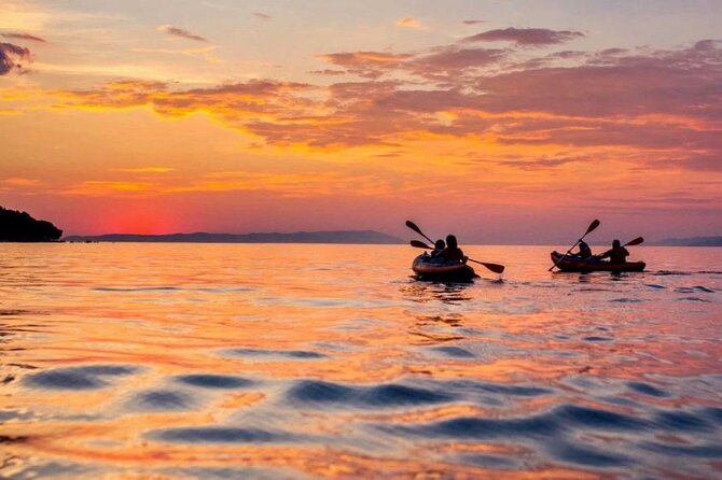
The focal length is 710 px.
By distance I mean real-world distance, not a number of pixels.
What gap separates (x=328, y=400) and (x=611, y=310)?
16821mm

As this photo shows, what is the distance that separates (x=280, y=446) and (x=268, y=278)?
35590mm

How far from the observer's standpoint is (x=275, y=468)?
654 centimetres

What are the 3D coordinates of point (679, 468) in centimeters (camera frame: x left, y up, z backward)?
(-303, -218, -675)

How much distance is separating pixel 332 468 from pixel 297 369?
17.1 feet

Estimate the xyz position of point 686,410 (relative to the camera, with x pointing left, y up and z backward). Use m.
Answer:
(-4.29, -2.25, -9.33)

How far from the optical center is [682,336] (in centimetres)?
1756

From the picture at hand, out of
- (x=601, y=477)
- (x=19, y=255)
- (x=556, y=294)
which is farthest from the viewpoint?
(x=19, y=255)

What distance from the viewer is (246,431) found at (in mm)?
7773

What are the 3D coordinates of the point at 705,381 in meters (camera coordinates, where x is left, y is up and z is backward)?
(-5.57, -2.29, -11.47)

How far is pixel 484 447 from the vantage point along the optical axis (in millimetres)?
7352

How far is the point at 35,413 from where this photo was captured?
8359mm

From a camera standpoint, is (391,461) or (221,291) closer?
(391,461)

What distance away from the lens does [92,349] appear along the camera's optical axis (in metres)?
13.5

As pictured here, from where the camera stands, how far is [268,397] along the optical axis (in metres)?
9.52

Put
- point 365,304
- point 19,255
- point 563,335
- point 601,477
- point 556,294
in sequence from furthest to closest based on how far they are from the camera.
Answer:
point 19,255, point 556,294, point 365,304, point 563,335, point 601,477

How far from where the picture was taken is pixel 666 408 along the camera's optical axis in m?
9.44

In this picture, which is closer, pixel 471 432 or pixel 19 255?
pixel 471 432

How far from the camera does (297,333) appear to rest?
1688 centimetres

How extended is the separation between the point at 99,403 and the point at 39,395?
99 cm

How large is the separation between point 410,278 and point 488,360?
29670mm

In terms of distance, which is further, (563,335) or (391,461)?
(563,335)

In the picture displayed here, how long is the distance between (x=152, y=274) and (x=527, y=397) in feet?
122
